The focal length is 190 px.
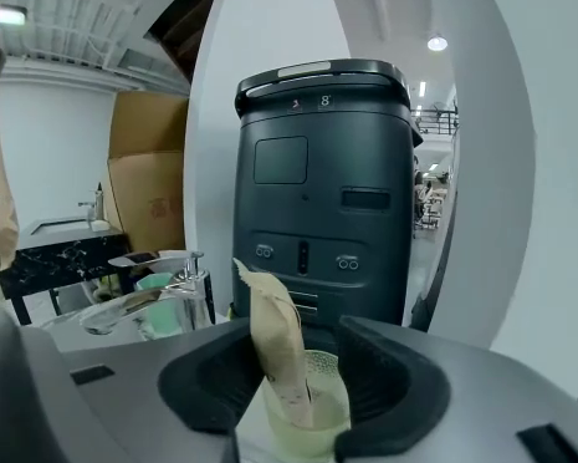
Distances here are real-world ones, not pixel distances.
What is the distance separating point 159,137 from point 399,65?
6.164m

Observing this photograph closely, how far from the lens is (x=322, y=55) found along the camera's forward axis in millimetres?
1342

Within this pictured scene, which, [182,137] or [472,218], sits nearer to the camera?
[472,218]

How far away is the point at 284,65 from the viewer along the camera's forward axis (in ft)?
3.045

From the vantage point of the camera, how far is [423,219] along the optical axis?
4.193 metres

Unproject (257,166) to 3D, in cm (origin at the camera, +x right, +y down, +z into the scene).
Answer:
(-9.0, -18.4, 51.2)

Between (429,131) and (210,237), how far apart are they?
6.165 meters

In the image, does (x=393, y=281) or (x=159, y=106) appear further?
(x=159, y=106)

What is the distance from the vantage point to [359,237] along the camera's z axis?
437mm

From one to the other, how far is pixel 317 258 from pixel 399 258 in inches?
8.57

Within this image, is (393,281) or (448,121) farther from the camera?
(448,121)

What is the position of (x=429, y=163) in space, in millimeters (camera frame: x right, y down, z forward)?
(3886, -1887, 4212)

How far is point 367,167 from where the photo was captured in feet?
1.334

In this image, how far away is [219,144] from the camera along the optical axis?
0.705m

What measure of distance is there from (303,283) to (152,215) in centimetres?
70.1

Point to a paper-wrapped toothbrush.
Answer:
[274,326]

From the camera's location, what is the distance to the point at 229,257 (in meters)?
0.840

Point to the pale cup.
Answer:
(320,418)

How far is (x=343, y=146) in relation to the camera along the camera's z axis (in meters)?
0.415
